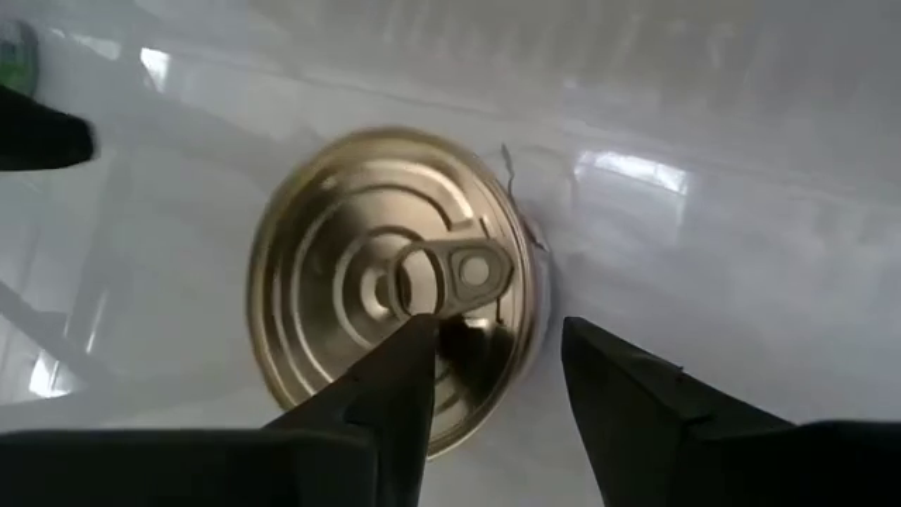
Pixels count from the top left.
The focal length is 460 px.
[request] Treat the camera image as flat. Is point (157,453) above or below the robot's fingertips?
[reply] Below
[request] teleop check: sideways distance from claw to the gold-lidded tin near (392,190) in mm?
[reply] Left 28 mm
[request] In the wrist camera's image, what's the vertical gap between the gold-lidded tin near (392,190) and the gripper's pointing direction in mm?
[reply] Up 28 mm
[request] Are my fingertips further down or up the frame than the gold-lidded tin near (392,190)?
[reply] Down
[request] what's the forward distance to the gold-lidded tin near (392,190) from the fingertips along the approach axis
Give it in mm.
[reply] 28 mm
